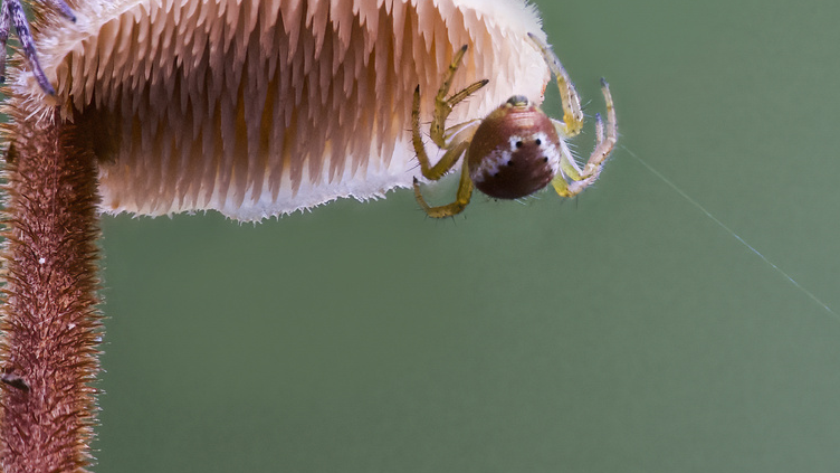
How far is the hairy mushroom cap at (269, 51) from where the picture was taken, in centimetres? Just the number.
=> 3.6
